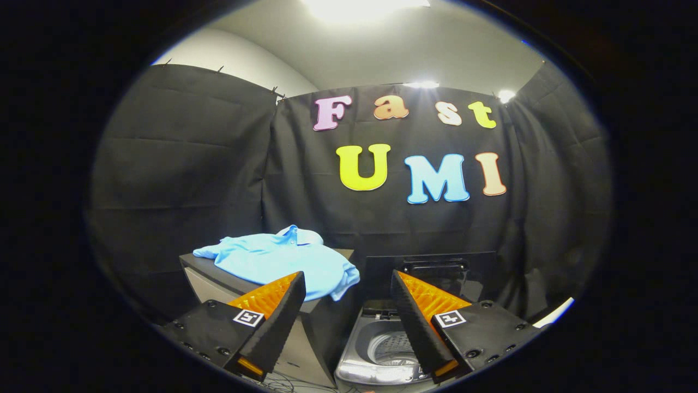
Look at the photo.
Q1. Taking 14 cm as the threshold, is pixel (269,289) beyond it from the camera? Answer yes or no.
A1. No

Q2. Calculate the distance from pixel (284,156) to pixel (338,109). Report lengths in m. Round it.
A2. 0.53 m

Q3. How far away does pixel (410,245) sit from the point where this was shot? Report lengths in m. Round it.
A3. 0.93 m

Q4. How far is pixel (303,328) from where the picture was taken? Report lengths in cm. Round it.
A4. 19 cm

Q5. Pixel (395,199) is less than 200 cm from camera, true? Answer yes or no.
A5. Yes

